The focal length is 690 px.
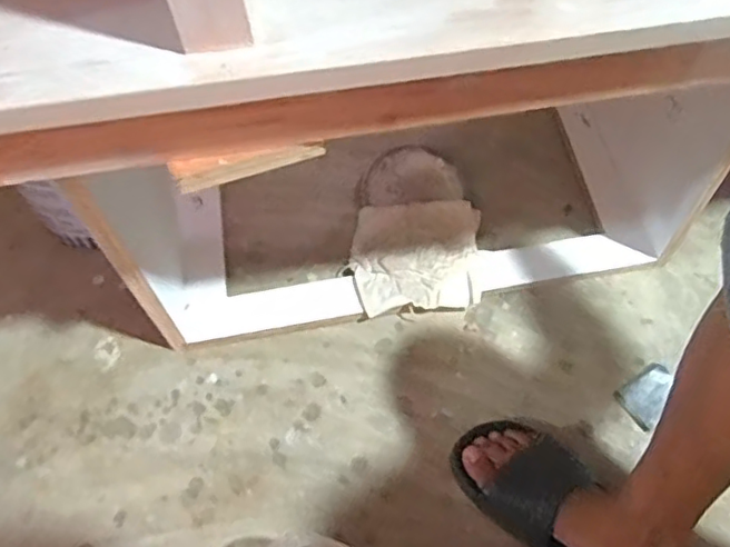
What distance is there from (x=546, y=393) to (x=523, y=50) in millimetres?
496

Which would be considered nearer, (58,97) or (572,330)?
(58,97)

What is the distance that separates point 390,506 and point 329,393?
14.4 centimetres

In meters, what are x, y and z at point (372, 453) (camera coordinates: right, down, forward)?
(0.010, 0.196, 0.762)

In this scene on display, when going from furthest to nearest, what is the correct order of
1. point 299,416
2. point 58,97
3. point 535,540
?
point 299,416, point 535,540, point 58,97

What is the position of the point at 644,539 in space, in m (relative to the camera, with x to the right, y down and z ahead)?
(0.249, 0.236, 0.600)

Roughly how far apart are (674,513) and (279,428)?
41.6 cm

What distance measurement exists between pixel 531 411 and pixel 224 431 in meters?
0.345

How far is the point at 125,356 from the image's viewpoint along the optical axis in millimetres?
837

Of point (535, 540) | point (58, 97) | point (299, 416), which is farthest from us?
point (299, 416)

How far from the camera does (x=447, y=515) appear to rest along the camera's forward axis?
2.401 feet

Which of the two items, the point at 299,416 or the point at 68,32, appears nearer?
the point at 68,32

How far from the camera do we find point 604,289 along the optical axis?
0.842 metres

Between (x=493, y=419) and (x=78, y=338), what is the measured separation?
0.499 m

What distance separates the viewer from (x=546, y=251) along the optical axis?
85.6 cm

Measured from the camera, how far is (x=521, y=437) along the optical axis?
28.95 inches

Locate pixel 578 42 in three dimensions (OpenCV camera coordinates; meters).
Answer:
(0.123, -0.132, 0.385)

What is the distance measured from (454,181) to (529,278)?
7.11 inches

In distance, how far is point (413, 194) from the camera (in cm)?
92.2

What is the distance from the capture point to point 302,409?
31.25 inches

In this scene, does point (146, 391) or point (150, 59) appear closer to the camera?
point (150, 59)

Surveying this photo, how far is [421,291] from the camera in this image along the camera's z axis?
0.830 m

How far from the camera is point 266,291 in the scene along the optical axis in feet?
2.819
